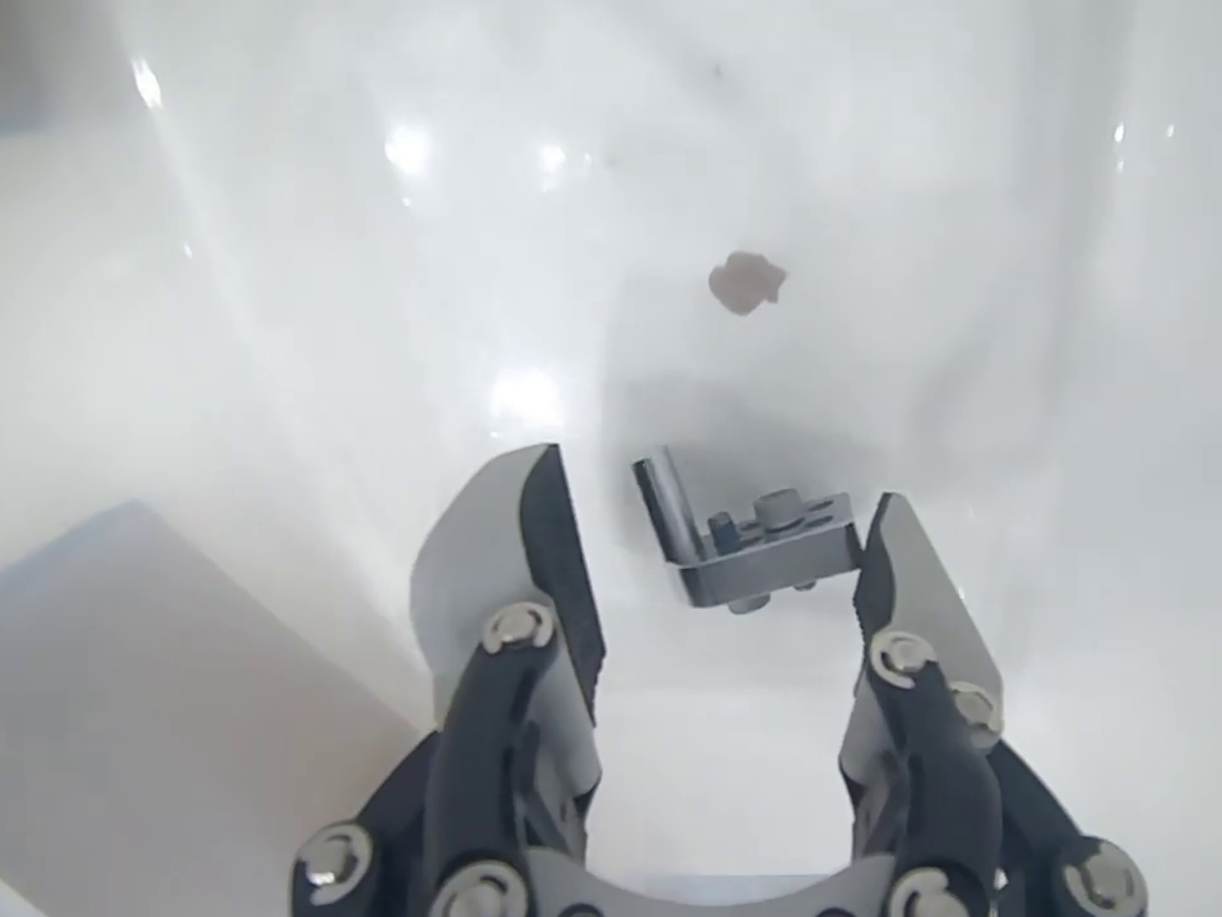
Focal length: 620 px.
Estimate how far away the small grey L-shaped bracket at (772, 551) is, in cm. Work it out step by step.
Physical span ~ 4.1 cm
Edge pixels: (650, 520), (852, 571)
Apparent span = sqrt((852 - 650)**2 + (571 - 520)**2) = 208 px
Depth = focal length * physical span / apparent span = 620 * 4.1 / 208 = 12.2 cm
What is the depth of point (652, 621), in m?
0.16
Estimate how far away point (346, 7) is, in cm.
9.4
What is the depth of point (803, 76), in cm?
9.5
